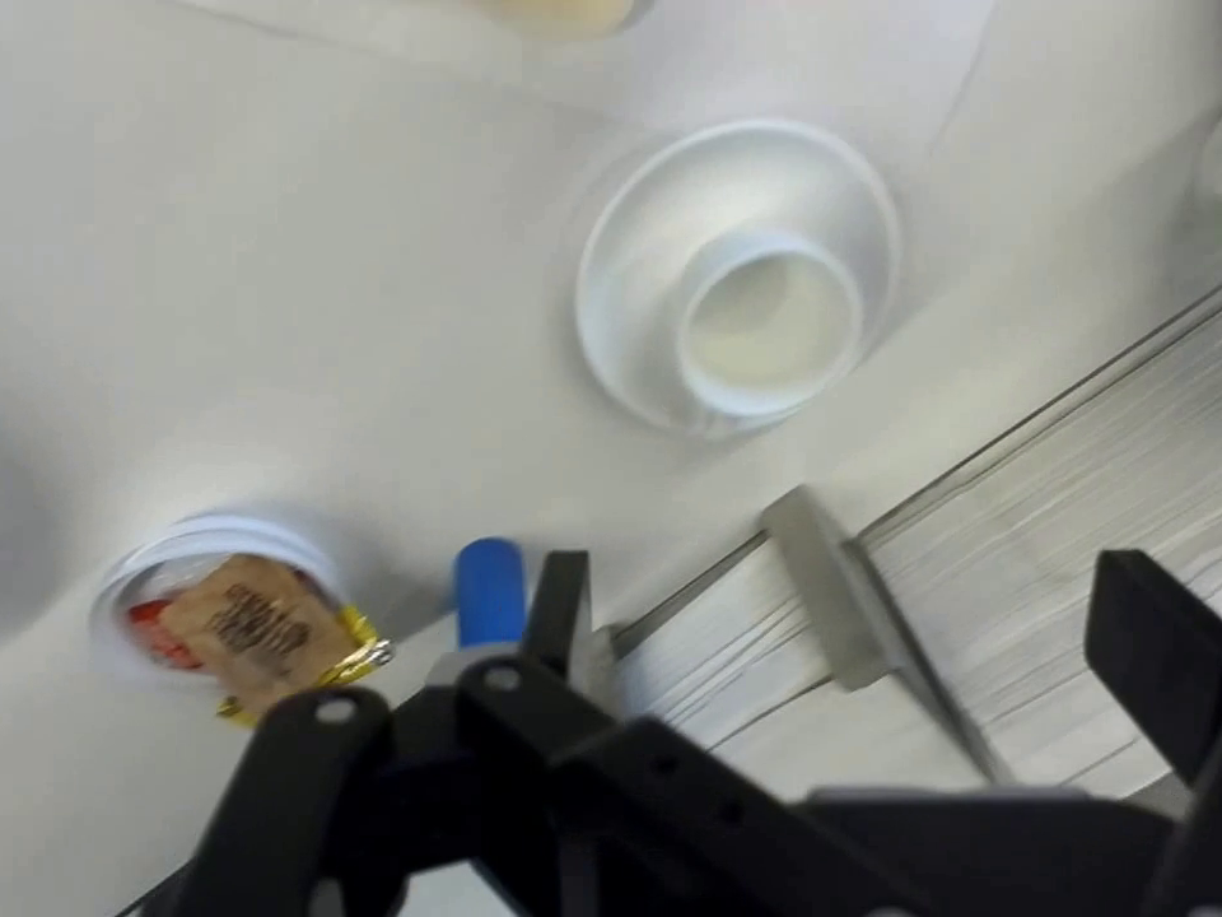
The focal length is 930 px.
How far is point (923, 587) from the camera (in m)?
0.42
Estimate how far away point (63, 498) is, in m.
0.35
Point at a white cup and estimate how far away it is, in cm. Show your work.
Pixel: (769, 297)
Edges: (769, 231), (769, 415)
Size in the image = 415 - 231 = 184 px
Actual size: about 6.4 cm
Distance = focal length * actual size / size in the image = 930 * 6.4 / 184 = 32.3 cm
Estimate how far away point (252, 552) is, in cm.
34.8
